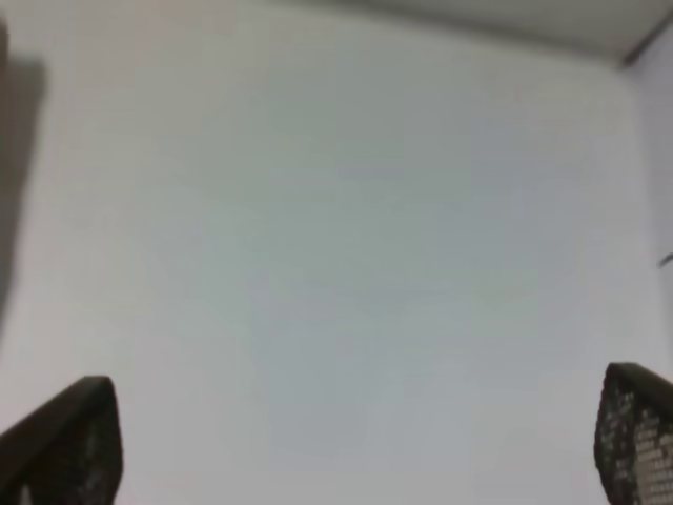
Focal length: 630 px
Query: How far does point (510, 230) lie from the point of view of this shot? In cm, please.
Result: 44.2 centimeters
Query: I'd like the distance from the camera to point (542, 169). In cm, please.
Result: 46.8 centimeters
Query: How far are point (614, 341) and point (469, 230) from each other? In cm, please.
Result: 11.9 centimeters
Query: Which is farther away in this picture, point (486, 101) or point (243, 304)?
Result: point (486, 101)
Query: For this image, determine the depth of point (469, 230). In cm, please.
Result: 43.5 centimeters
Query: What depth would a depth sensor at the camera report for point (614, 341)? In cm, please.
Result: 42.3 centimeters
